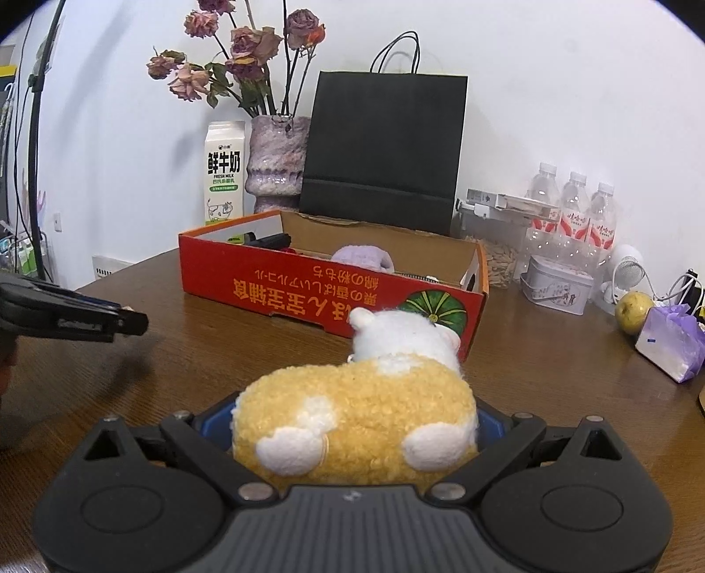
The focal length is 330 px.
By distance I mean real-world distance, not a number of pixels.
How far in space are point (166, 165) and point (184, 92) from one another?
0.397m

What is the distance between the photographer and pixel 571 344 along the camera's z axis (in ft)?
1.101

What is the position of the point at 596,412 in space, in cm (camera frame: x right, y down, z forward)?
(21.3, 8.3, 22.1)

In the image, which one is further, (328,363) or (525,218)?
(525,218)

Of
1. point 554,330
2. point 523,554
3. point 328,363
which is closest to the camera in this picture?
point 523,554

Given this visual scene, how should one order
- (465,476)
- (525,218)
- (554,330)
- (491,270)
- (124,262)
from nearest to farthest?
(465,476) → (554,330) → (525,218) → (491,270) → (124,262)

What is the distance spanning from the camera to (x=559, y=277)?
421 millimetres

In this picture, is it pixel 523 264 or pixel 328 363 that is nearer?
pixel 328 363

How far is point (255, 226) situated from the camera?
1.509ft

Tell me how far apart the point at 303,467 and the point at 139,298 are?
0.360 meters

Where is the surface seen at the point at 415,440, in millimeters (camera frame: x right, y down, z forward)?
(16, 32, 81)

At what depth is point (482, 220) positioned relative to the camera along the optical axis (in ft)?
1.487

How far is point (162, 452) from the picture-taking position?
0.246 ft

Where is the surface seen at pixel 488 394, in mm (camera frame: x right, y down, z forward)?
(109, 61, 244)

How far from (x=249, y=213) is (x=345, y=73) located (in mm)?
321

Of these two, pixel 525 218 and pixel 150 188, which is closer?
pixel 525 218

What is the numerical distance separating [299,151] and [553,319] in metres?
0.484

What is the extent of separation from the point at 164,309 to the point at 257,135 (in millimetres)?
357

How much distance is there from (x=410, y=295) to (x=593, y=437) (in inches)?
7.79

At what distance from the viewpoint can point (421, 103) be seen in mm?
408

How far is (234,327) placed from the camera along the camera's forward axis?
300 millimetres

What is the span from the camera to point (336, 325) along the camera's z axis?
29.8cm

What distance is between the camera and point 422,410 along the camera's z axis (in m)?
0.086
